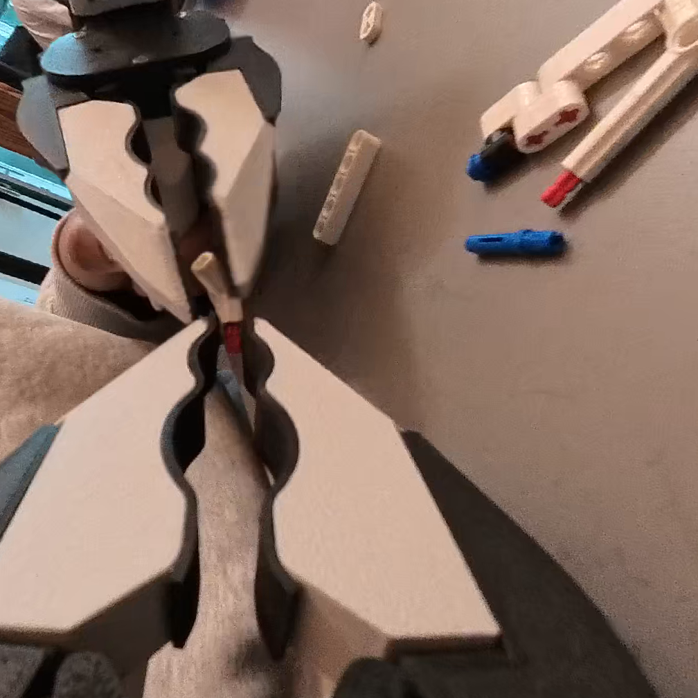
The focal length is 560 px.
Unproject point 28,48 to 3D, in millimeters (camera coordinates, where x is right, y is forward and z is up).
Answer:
(-1222, 1944, 1140)

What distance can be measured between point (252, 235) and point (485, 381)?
0.07 metres

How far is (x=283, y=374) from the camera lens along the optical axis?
10.8 centimetres

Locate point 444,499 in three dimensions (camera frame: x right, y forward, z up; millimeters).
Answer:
(13, 85, -22)

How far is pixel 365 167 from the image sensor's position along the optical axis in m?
0.20

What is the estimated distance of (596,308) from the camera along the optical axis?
0.12 meters

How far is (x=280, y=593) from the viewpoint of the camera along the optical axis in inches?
2.80

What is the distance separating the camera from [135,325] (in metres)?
0.28

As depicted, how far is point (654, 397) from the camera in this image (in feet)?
0.37

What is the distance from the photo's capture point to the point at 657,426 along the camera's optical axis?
0.11m

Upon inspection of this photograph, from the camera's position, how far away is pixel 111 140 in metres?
0.16

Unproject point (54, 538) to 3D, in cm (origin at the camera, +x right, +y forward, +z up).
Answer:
(-3.9, 6.7, -2.5)

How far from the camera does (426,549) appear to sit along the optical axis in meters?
0.08
